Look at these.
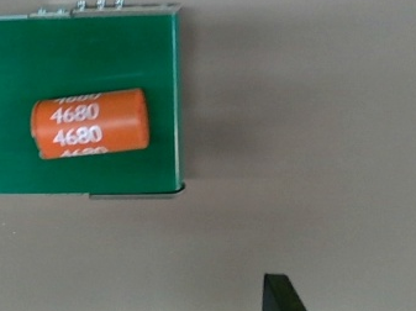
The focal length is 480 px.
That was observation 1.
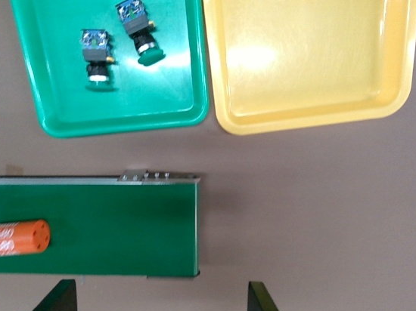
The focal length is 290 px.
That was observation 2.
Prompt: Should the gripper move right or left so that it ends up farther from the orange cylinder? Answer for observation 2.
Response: right

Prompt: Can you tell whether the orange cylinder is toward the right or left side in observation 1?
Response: left

